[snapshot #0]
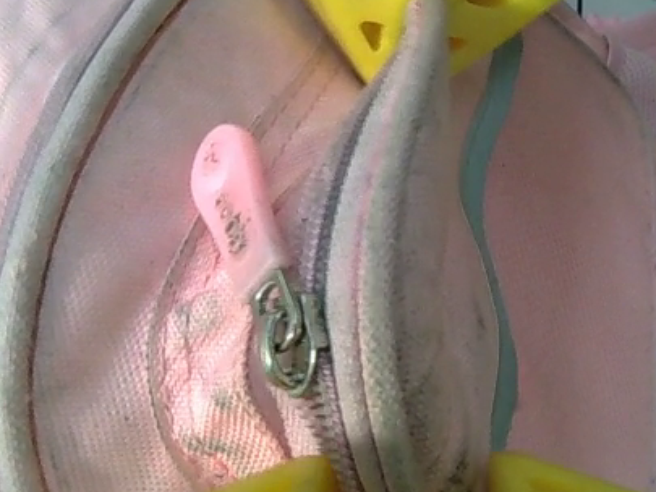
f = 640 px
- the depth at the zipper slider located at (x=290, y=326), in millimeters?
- approx. 89 millimeters
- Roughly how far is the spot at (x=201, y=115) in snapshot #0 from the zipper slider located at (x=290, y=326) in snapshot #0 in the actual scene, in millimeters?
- approx. 48 millimeters
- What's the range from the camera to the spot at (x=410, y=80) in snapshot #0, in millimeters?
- approx. 97 millimeters
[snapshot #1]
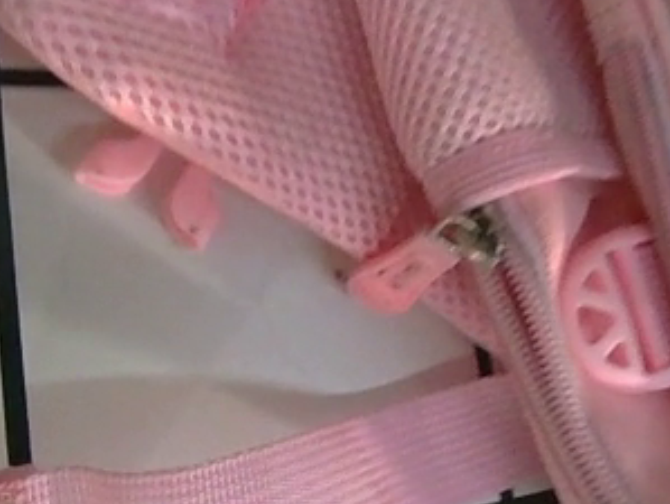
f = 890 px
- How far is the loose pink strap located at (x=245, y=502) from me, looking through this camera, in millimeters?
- approx. 157 millimeters
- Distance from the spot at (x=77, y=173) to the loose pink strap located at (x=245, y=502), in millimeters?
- approx. 69 millimeters
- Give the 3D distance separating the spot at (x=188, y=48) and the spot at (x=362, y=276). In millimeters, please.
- approx. 56 millimeters
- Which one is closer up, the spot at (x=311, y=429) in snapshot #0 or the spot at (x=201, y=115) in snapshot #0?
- the spot at (x=311, y=429) in snapshot #0
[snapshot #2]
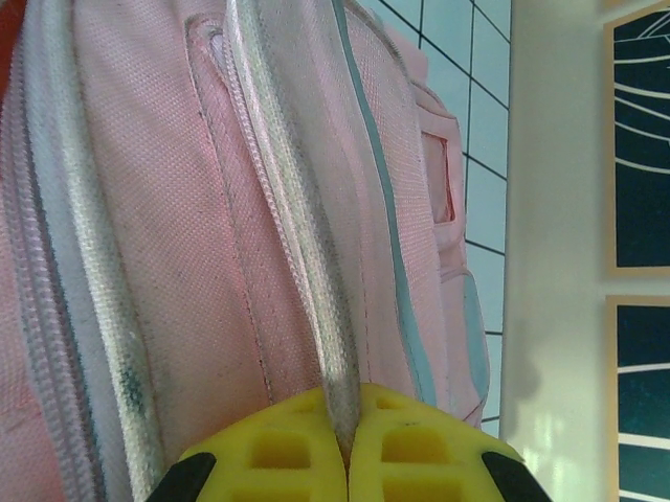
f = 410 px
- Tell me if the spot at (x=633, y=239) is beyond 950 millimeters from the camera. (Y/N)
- N
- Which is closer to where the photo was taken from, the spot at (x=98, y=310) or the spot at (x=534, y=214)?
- the spot at (x=98, y=310)
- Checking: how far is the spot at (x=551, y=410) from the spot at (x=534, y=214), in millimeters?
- approx. 246 millimeters
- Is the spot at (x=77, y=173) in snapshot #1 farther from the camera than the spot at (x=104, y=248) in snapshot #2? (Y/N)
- Y
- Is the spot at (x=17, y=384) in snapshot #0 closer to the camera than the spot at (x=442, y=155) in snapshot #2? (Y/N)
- Y
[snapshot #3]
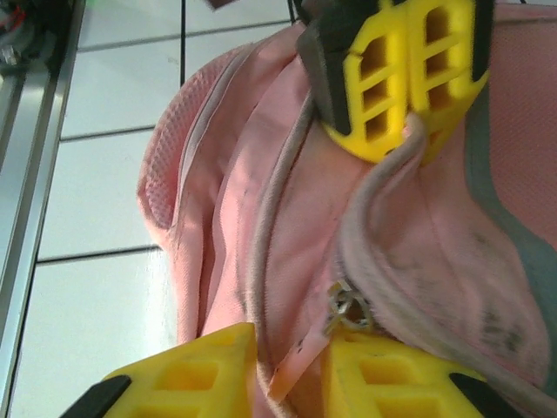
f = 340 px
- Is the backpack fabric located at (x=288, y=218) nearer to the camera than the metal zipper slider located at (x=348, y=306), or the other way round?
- the metal zipper slider
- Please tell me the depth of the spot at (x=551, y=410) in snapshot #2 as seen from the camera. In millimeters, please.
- approx. 492 millimeters
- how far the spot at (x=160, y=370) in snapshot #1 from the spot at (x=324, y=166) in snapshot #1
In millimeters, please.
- approx. 51 millimeters
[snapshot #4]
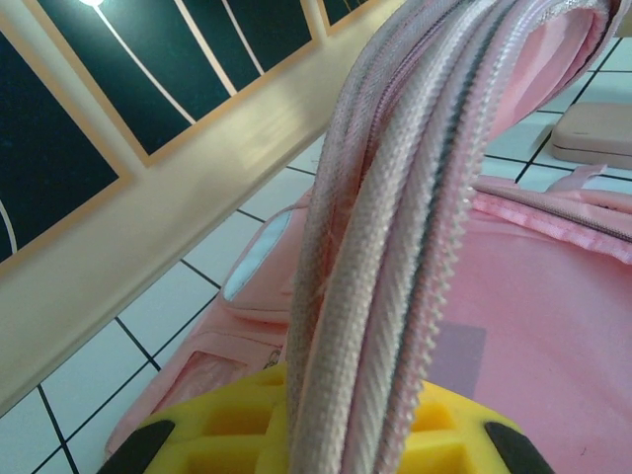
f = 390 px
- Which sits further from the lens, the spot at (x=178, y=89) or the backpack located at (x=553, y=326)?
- the spot at (x=178, y=89)
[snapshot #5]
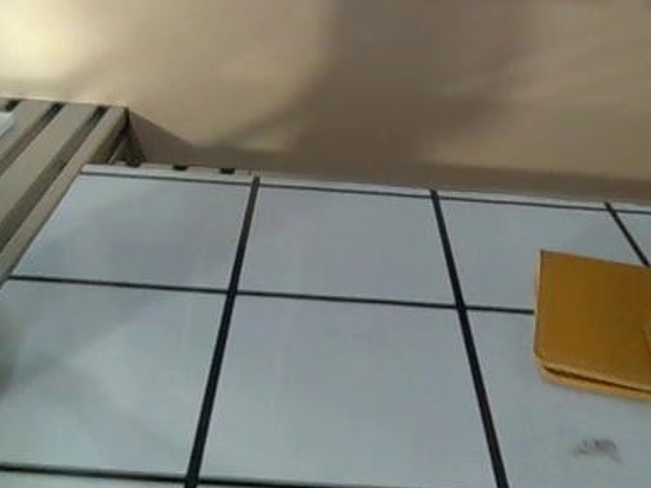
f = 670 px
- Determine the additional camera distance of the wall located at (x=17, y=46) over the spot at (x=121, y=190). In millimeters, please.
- approx. 75 millimeters
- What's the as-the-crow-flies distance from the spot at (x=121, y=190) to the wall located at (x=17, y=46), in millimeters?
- approx. 152 millimeters
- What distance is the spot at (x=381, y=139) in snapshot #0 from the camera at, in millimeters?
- approx. 92 millimeters
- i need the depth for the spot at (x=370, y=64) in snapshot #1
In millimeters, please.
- approx. 177 millimeters
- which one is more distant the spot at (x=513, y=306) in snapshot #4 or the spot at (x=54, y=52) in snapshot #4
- the spot at (x=54, y=52) in snapshot #4
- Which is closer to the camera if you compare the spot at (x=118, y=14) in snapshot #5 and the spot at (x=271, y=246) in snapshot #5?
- the spot at (x=271, y=246) in snapshot #5
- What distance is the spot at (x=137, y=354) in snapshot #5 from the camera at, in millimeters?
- approx. 251 millimeters
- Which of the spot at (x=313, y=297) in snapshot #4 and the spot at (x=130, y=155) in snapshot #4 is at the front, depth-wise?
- the spot at (x=313, y=297) in snapshot #4
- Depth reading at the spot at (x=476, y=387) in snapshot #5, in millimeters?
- approx. 248 millimeters
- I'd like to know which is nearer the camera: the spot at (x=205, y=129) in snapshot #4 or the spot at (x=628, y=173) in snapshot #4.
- the spot at (x=628, y=173) in snapshot #4
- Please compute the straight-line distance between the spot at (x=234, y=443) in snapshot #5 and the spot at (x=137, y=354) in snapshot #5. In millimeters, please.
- approx. 59 millimeters
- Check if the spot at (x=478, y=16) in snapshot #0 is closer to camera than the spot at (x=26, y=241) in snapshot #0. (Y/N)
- N
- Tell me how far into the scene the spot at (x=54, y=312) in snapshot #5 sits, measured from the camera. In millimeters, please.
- approx. 267 millimeters
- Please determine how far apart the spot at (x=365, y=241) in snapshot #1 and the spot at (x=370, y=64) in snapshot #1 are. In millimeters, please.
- approx. 35 millimeters
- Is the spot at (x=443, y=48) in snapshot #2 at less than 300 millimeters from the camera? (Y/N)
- N
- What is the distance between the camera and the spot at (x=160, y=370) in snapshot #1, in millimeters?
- approx. 174 millimeters
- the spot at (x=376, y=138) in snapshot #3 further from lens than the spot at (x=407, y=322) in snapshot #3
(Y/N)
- Y
